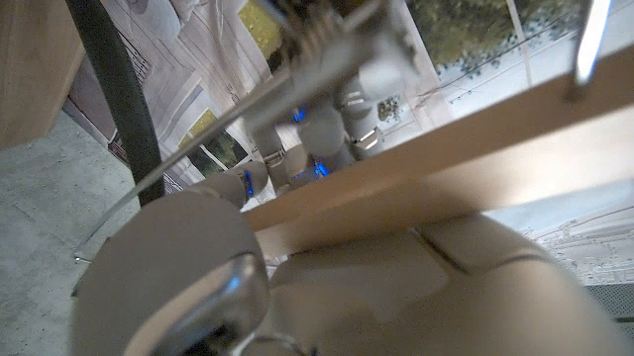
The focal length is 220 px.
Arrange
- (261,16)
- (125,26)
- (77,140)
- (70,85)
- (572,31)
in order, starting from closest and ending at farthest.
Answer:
(572,31) → (261,16) → (125,26) → (70,85) → (77,140)

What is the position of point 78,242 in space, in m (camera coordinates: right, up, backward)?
(-0.622, -0.146, -0.588)

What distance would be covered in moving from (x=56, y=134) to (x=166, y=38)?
51.3cm

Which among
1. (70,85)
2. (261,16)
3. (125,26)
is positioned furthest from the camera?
(70,85)

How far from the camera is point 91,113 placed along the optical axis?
1.812ft

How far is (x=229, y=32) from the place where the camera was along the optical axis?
35.4cm

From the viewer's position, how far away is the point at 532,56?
0.748 ft

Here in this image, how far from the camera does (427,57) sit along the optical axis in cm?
25.6

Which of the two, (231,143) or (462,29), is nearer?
(462,29)

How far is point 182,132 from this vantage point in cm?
52.1

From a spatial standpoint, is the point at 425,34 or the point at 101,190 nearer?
the point at 425,34

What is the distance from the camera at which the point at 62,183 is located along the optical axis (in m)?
0.60

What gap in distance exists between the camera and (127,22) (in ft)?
1.34

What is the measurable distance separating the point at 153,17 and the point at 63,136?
0.51m

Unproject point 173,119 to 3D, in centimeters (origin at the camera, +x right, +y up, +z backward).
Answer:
(-31.8, 13.6, -50.6)

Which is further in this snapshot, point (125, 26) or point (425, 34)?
point (125, 26)

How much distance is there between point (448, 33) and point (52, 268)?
2.971 feet

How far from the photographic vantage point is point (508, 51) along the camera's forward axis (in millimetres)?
229

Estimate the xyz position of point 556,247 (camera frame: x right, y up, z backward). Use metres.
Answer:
(0.436, -0.106, -0.394)

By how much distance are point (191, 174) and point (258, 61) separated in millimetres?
379

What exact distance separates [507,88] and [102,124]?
820mm

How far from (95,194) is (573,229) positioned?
1106mm

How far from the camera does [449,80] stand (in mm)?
260
